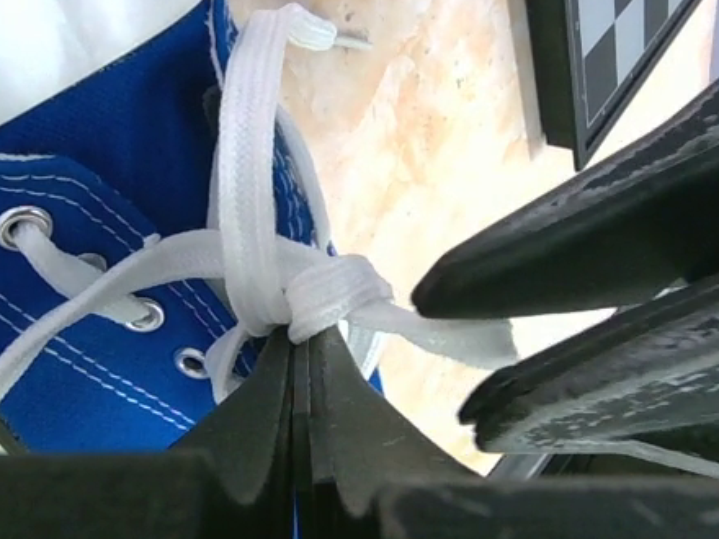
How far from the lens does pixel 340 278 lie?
12.8 cm

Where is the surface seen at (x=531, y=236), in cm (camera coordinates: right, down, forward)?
(2.4, -0.5, 10.0)

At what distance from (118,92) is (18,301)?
0.134 ft

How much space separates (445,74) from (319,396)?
0.643ft

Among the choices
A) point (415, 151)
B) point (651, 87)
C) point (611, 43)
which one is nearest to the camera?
point (415, 151)

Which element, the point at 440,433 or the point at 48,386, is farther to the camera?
the point at 440,433

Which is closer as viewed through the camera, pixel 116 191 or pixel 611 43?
pixel 116 191

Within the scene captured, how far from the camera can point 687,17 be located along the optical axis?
16.35 inches

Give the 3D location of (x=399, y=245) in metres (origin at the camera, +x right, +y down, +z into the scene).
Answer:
(0.015, -0.009, 0.274)

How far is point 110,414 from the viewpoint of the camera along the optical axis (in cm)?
14.5

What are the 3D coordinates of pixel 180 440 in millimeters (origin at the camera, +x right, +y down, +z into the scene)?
(-21, 20, 82)

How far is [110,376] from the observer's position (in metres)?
0.140

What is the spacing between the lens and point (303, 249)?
0.129 meters

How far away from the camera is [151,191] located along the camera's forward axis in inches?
5.11

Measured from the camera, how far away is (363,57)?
230mm

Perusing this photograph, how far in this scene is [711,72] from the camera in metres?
0.602

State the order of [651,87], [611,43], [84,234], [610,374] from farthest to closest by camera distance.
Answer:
1. [651,87]
2. [611,43]
3. [84,234]
4. [610,374]

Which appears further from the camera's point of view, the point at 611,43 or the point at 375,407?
the point at 611,43

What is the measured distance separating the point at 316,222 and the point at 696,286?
0.074 meters

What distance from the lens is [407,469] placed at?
3.10 inches

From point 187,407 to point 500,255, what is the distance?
0.280 ft

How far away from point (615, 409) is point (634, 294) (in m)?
0.028

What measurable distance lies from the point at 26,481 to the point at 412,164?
243 millimetres
